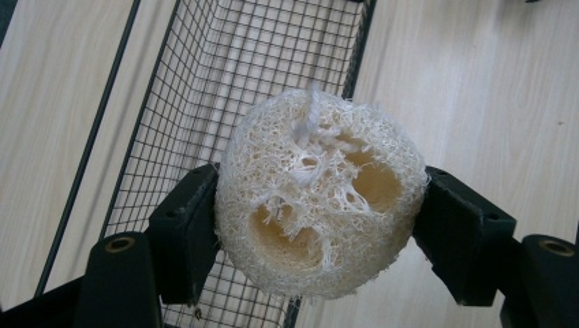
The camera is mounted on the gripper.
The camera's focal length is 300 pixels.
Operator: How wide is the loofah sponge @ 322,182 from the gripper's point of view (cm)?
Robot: Something like 5.7cm.
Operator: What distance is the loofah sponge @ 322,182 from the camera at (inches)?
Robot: Estimated at 3.1in.
